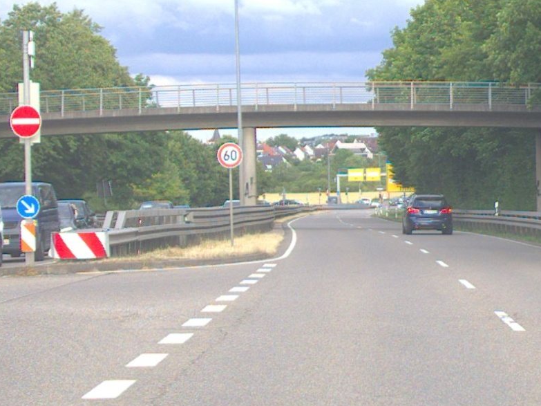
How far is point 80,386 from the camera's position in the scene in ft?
60.8

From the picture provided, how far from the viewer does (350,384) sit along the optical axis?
60.9 ft

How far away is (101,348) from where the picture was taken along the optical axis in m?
22.8

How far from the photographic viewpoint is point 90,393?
17.9 m

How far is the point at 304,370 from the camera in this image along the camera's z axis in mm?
20070

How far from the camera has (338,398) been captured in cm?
1726

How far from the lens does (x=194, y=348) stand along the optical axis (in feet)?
74.8

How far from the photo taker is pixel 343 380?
18.9 metres
